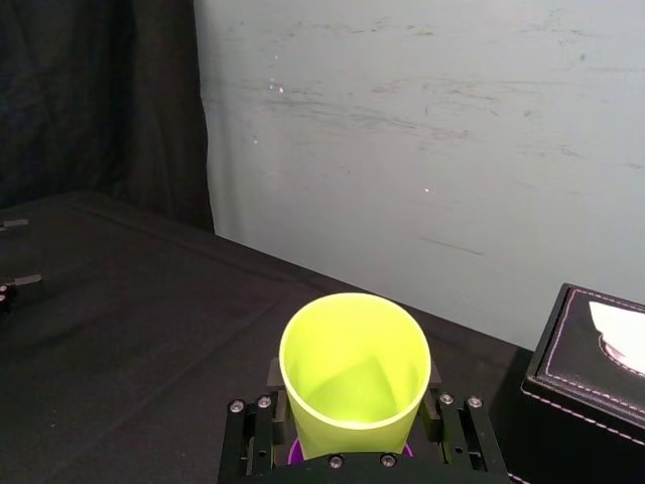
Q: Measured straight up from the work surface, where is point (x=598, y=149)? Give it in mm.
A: 143
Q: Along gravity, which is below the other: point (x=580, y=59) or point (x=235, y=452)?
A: point (x=235, y=452)
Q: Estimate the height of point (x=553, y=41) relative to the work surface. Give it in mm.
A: 265
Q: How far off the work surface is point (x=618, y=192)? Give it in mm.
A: 93
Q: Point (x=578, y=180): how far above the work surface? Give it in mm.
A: 101
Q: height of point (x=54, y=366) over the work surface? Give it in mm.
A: 0
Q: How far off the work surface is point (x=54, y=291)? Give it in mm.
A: 0
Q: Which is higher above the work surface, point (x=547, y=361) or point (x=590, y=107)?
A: point (x=590, y=107)
